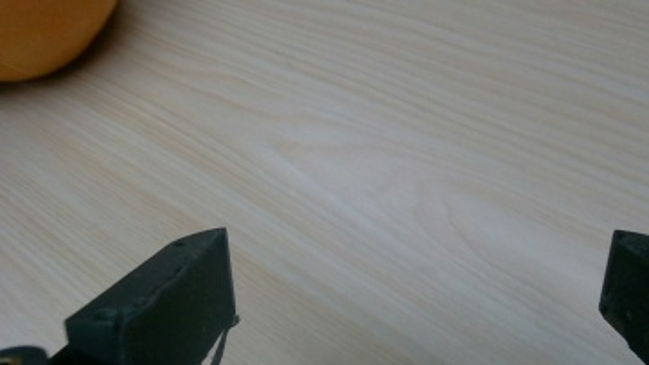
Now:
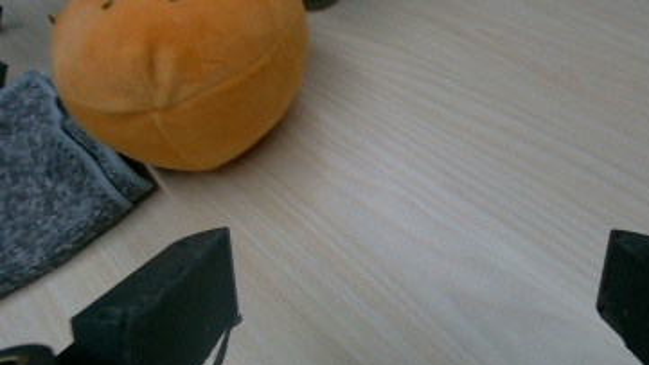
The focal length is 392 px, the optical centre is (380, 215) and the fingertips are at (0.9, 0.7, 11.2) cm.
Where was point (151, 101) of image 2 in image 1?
out of view
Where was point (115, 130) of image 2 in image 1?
out of view
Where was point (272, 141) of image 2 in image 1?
[102, 49]
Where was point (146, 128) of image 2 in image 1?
out of view
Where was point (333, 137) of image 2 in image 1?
[179, 44]
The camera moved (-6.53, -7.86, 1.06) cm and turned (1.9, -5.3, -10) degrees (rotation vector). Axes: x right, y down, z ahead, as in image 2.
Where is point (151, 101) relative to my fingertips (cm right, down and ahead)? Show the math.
In image 1: out of view, so can't triangulate
Depth by eye ≈ 16.9 cm
Right of the camera = (x - centre x) × depth / focal length = (151 - 380) × 16.9 / 392 = -9.9 cm
Down from the camera = (y - centre y) × depth / focal length = (101 - 215) × 16.9 / 392 = -4.9 cm
Offset = (right, down, depth) - fingertips = (-9.9, -4.9, 16.9) - (0.9, 0.7, 11.2) = (-10.8, -5.6, 5.7) cm
Is that point where the fingertips would close? no
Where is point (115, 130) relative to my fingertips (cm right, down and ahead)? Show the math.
In image 1: out of view, so can't triangulate
Depth by eye ≈ 17.8 cm
Right of the camera = (x - centre x) × depth / focal length = (115 - 380) × 17.8 / 392 = -12.0 cm
Down from the camera = (y - centre y) × depth / focal length = (130 - 215) × 17.8 / 392 = -3.9 cm
Offset = (right, down, depth) - fingertips = (-12.0, -3.9, 17.8) - (0.9, 0.7, 11.2) = (-12.9, -4.6, 6.6) cm
Is that point where the fingertips would close? no
